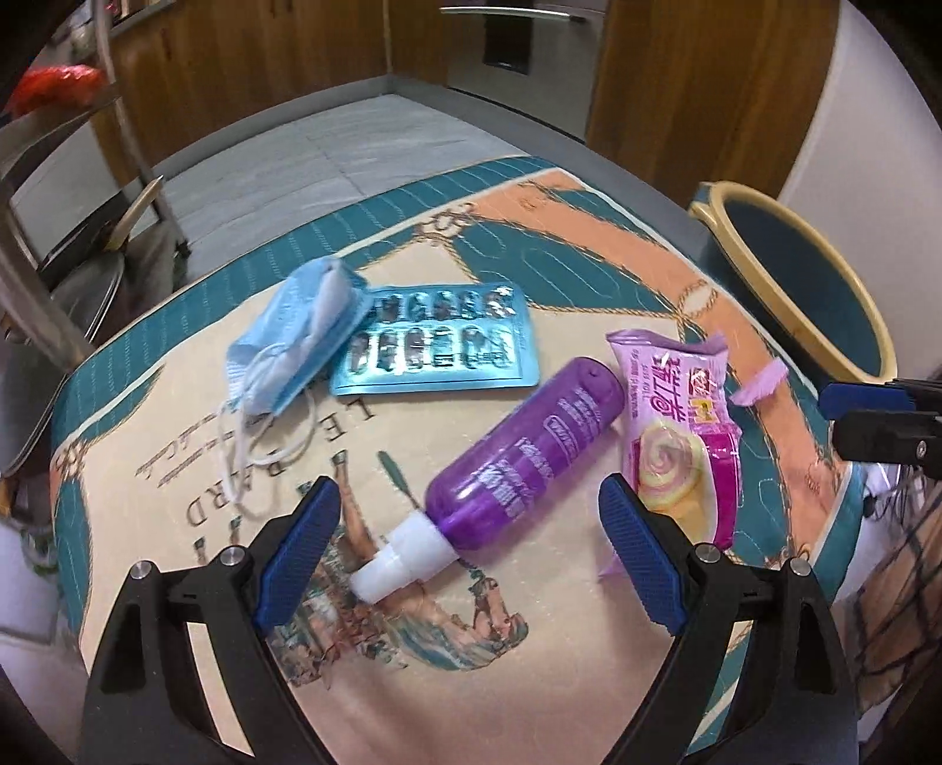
**Quick check: the purple spray bottle wider than 1.8 centimetres? Answer in JSON.**
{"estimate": true}

**What is the true length of the teal blister pack, not its size in pixels? In cm, please. Answer in JSON.**
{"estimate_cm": 8.9}

**Seen from the camera, which is farther off, the pink snack wrapper @ [682, 450] or the blue face mask @ [318, 306]? Answer in JSON.**
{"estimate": "blue face mask"}

**Depth-wise, which is further back, the teal blister pack or the purple spray bottle? Answer in JSON.**
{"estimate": "teal blister pack"}

